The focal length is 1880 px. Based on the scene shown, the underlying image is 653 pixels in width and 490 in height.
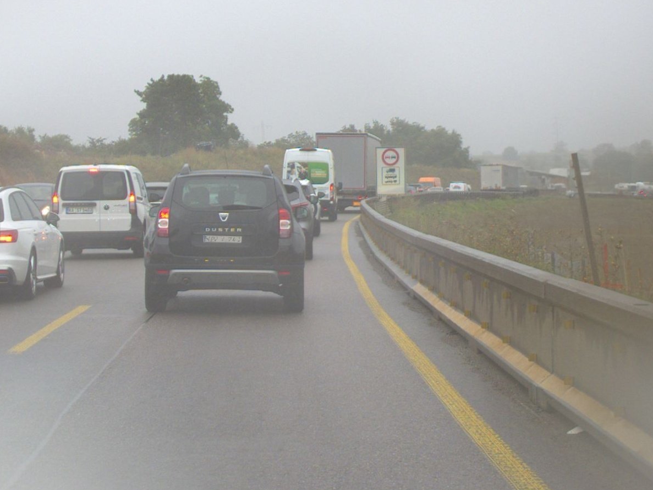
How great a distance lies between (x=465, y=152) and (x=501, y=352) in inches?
60.1

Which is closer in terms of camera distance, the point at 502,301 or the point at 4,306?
the point at 502,301

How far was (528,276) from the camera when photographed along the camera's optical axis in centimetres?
1434

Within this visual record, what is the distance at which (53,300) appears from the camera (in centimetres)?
2251

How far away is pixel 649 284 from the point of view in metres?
14.2

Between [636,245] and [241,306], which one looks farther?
[241,306]

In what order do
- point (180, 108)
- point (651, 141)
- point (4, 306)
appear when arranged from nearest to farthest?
point (651, 141) < point (180, 108) < point (4, 306)

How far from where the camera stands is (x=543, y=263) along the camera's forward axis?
47.0 ft

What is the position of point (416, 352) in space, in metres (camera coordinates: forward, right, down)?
(14.34, 0.68, 0.81)

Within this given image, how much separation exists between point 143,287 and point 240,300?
1.07 meters

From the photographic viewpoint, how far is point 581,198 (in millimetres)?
14294

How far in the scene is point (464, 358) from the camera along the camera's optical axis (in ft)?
47.0

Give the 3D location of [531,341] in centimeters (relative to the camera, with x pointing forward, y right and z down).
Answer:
(1421, 153, 72)

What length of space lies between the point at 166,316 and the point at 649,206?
770 centimetres

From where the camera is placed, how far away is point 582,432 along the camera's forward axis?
11.0 m

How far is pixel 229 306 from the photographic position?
2044 cm

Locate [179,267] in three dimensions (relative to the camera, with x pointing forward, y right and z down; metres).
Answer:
(20.40, -1.60, 0.24)

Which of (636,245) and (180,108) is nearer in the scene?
(636,245)

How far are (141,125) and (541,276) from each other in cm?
716

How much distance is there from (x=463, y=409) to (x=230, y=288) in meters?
6.48

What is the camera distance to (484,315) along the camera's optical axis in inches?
671

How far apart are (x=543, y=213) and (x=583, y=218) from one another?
0.30 metres

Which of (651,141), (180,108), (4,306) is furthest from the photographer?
(4,306)
